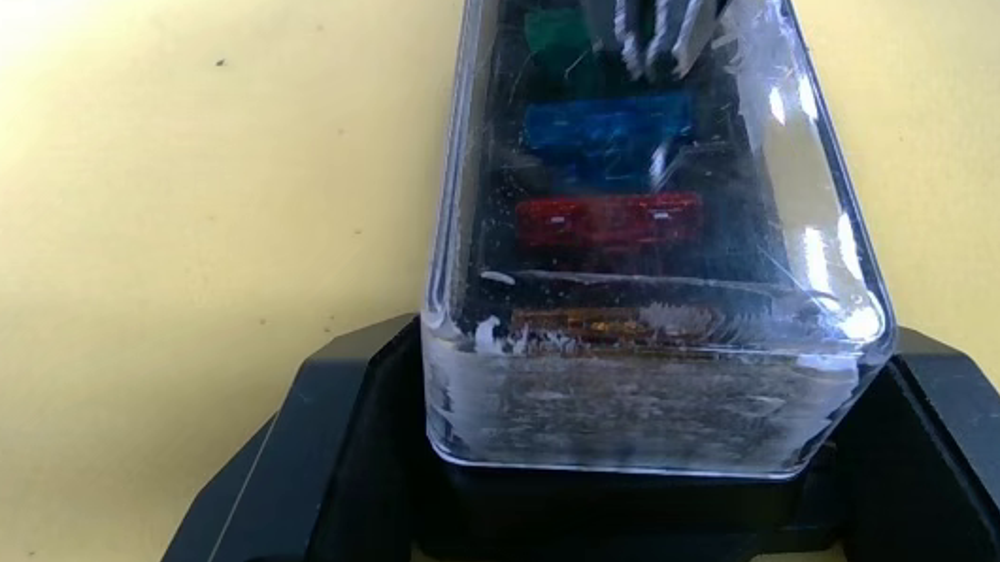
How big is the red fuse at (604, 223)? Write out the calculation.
True size ≈ 1.7 cm
Edges: (517, 227), (700, 219)
Apparent size = √((700 − 517)² + (227 − 219)²) = 183 px
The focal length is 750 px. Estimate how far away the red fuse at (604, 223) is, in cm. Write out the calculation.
Distance from the camera = focal length × true size / apparent size = 750 × 1.7 / 183 = 7.0 cm
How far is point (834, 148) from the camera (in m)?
0.08
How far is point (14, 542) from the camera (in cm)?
8.7
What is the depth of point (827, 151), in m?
0.08
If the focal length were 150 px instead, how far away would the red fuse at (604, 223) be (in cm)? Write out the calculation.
Distance from the camera = focal length × true size / apparent size = 150 × 1.7 / 183 = 1.4 cm
